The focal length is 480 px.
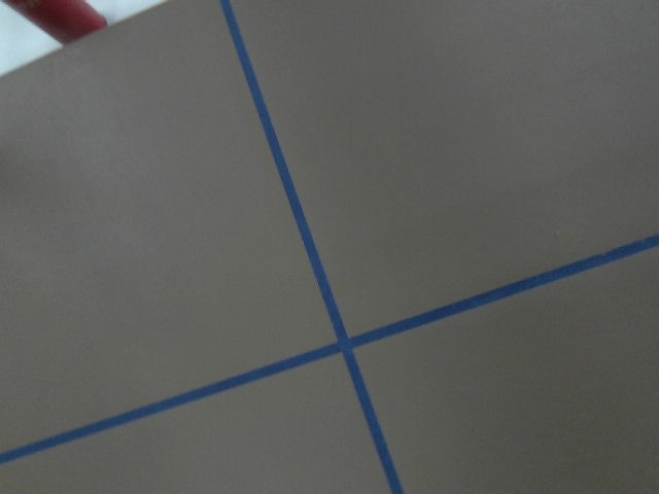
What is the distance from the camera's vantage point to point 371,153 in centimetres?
44.4

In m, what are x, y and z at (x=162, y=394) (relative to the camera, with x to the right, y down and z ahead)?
(-0.159, 0.139, 0.455)

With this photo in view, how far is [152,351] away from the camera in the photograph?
0.460 meters

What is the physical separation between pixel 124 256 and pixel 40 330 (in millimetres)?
116

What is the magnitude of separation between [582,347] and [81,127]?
0.523 metres

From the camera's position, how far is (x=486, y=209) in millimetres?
423

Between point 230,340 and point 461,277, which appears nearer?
point 461,277

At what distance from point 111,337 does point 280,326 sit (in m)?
0.171

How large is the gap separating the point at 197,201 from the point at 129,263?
9.3 centimetres

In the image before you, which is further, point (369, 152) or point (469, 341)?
point (369, 152)

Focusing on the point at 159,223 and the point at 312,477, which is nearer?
the point at 312,477

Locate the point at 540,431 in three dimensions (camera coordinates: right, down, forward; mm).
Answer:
(176, 153, 398)

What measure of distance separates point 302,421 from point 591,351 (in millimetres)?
255

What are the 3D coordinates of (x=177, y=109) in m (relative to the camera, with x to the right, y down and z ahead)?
(-0.153, -0.140, 0.481)

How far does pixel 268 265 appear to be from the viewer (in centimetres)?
45.0

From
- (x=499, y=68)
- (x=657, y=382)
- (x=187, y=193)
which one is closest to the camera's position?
(x=657, y=382)

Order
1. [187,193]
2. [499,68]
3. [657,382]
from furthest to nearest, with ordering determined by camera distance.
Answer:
[187,193] > [499,68] > [657,382]

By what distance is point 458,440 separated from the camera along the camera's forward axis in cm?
40.8

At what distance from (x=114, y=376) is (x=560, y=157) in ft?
1.511

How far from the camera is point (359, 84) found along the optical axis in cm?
45.3

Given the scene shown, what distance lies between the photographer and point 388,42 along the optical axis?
452 millimetres

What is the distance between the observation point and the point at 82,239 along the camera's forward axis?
0.484 m

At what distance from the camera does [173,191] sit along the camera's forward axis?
473 mm
